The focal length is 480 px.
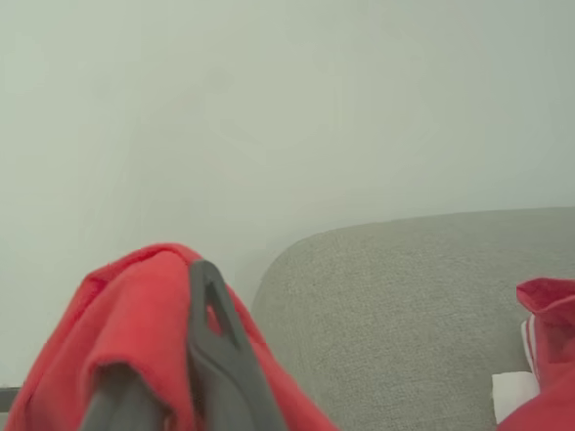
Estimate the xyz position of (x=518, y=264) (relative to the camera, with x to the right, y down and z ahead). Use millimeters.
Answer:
(181, 40, 405)

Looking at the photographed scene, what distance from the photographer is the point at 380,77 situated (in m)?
0.511

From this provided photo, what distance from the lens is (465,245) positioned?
0.440 meters

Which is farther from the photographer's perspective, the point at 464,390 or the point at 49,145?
the point at 49,145

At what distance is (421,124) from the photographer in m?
0.537

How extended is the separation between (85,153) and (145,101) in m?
0.093

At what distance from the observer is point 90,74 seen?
0.482 m

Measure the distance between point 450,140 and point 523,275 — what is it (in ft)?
0.660

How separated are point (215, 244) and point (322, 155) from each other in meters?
0.164

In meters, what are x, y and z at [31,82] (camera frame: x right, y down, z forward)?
(-0.267, -0.143, 0.478)

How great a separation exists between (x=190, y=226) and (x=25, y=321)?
0.286 metres

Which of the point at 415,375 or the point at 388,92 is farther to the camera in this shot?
the point at 388,92

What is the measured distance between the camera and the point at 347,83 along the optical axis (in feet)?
1.675

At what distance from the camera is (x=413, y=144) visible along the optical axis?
545 millimetres

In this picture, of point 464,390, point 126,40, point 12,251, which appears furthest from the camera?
point 12,251

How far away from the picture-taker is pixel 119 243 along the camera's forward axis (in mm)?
569

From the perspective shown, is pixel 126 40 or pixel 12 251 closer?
pixel 126 40

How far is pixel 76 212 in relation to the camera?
0.546 m

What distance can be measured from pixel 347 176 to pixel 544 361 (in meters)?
0.327

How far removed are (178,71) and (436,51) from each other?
0.832ft

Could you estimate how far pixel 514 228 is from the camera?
474 mm

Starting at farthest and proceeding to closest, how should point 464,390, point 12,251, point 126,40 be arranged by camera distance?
1. point 12,251
2. point 126,40
3. point 464,390

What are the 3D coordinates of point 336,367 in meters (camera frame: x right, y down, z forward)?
(0.035, 0.106, 0.333)
